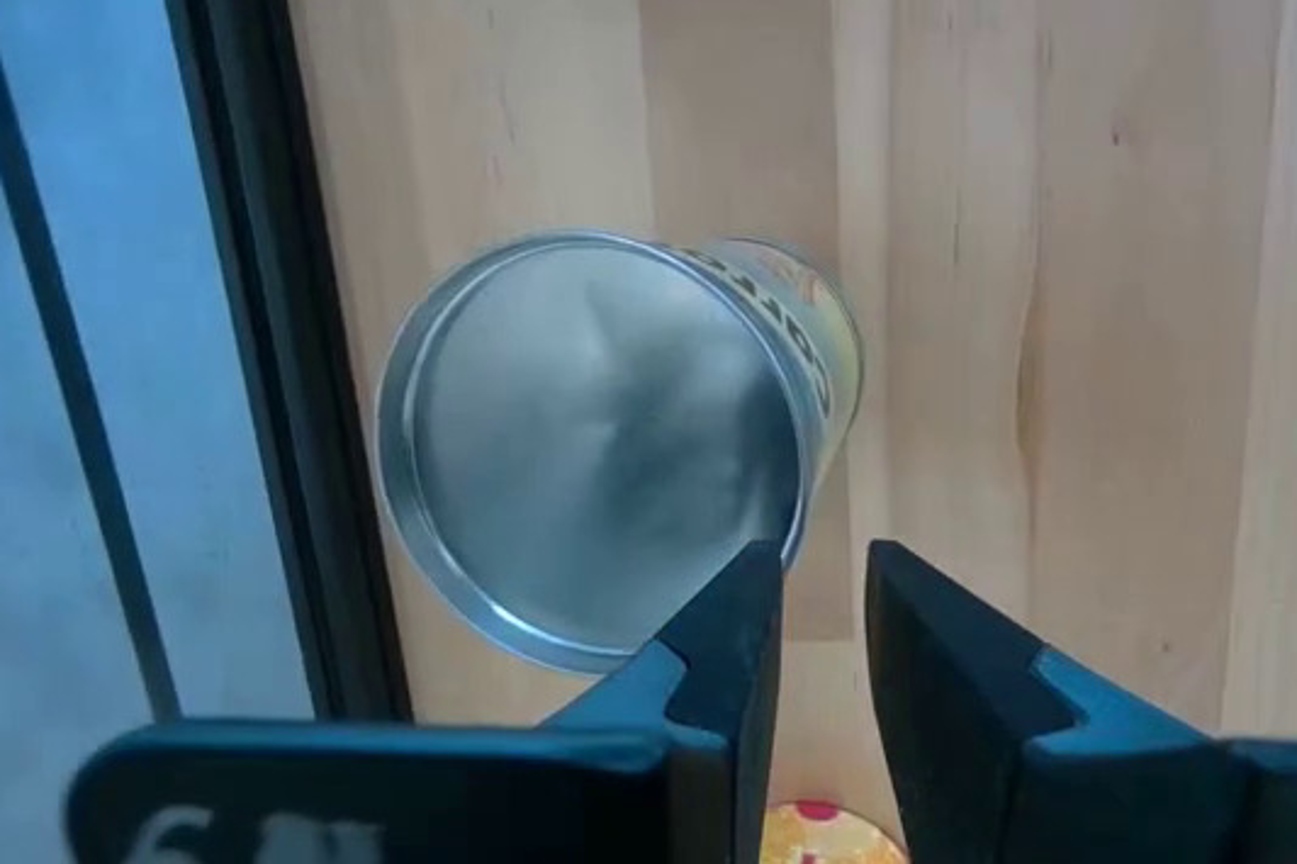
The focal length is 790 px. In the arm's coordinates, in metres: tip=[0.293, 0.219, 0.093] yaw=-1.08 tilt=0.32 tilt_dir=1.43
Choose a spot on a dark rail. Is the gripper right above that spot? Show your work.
Dark rail: at (293, 356)
Where the gripper would land: (886, 449)
Gap right in the picture ~ -0.164 m
Gap up in the picture ~ 0.024 m
Picture right, in the arm's axes = (cos(yaw), sin(yaw)) = (cos(-1.08), sin(-1.08)) = (0.471, -0.882)
Picture up, in the arm's axes = (-sin(yaw), cos(yaw)) = (0.882, 0.471)
Move = gap right * picture right + gap up * picture up = -0.164 * (0.471, -0.882) + 0.024 * (0.882, 0.471) = (-0.056, 0.156) m
Goal = tip + move = (0.293, 0.219) + (-0.056, 0.156) = (0.237, 0.375) m
Length of the move = sqrt((-0.056)**2 + 0.156**2) = 0.166 m
Lined up (within 0.02 m)? 0.166 >= 0.02, so no
